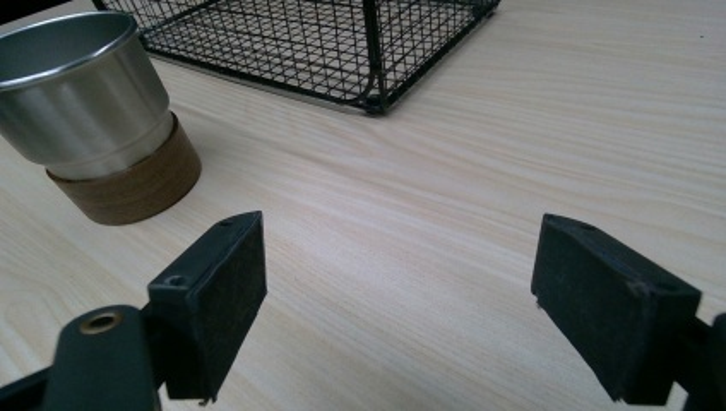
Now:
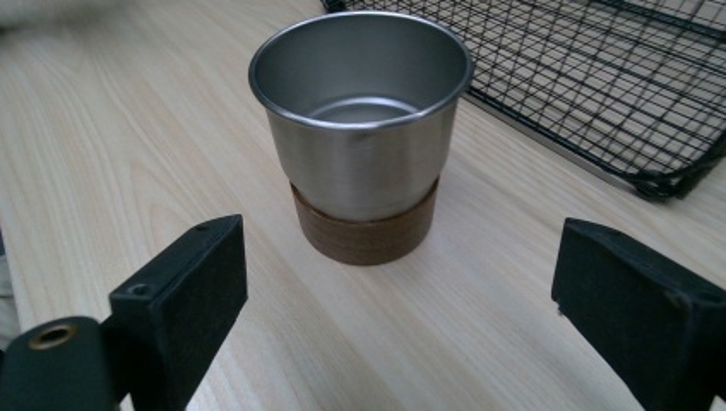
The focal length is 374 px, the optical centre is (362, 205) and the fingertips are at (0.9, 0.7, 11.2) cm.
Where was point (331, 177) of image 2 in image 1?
[55, 132]
